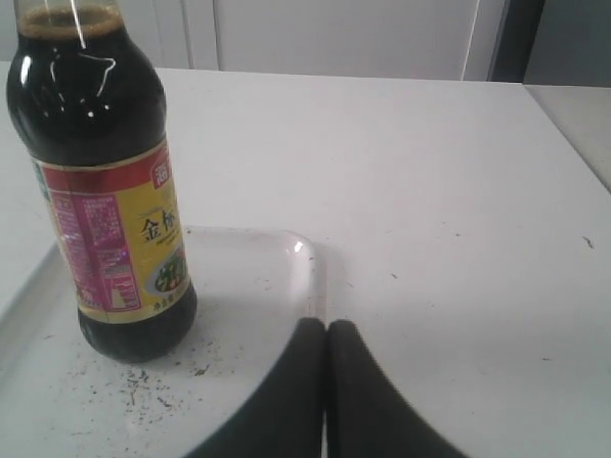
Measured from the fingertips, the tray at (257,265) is 10.1 inches away.
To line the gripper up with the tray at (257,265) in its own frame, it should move 1.9 inches to the left and 3.4 inches down.
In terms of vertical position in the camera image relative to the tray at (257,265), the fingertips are further down.
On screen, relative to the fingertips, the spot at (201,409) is lower.
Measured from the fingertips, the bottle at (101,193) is 6.1 inches away.
